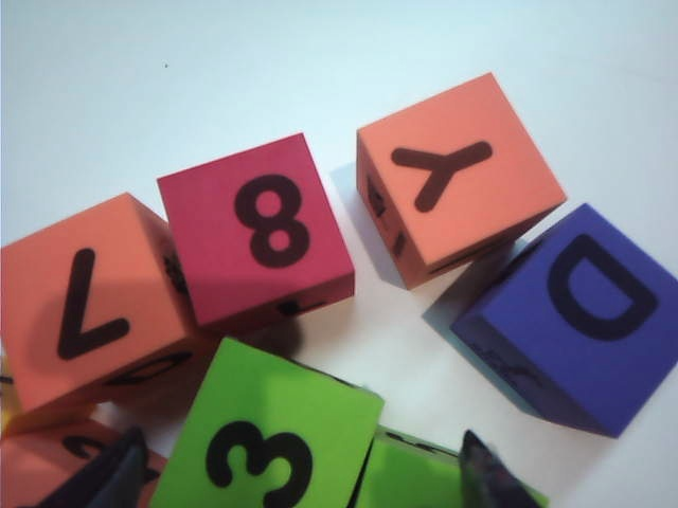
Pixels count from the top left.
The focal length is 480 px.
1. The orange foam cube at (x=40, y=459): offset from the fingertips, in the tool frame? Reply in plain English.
Using the gripper's own axes, the move from the fingertips to the orange foam cube at (x=40, y=459) is 7.7 centimeters left, 3.6 centimeters down and 2.4 centimeters forward.
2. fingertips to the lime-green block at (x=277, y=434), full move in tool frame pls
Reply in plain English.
It's 1.1 centimeters left, 3.0 centimeters down and 2.9 centimeters forward.
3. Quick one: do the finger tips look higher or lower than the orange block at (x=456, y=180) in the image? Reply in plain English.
The finger tips are lower in the image.
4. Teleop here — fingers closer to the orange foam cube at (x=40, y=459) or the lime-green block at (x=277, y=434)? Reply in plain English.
The nearer one: the lime-green block.
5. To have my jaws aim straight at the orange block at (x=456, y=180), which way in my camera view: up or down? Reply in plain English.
Move up in the image.
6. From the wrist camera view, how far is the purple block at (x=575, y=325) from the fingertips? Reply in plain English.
It measures 9.0 centimeters.
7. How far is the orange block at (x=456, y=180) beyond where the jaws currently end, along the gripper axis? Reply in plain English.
Estimated 8.0 centimeters.
